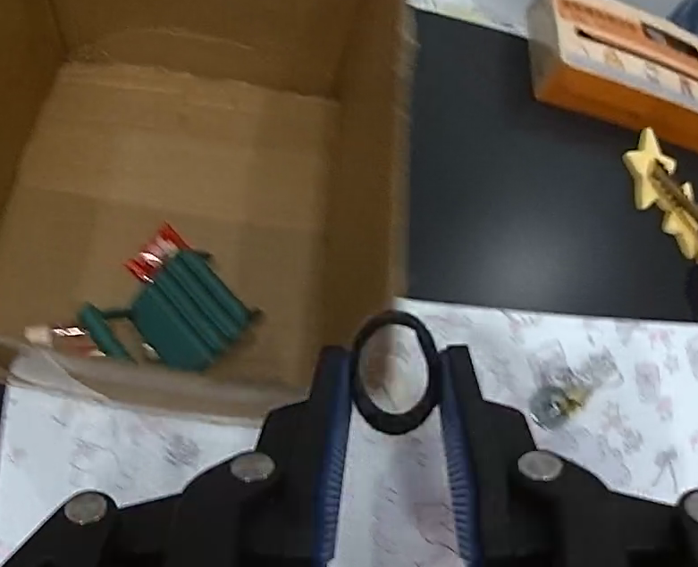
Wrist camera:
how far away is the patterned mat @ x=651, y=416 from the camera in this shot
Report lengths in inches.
17.4 inches.

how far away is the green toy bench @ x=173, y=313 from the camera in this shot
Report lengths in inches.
13.1 inches.

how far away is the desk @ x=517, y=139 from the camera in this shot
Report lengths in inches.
20.1 inches.

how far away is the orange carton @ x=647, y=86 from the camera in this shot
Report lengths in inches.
19.2 inches.

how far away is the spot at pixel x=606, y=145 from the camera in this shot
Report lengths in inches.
21.0 inches.

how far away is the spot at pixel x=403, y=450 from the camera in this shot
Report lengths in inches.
15.6 inches.

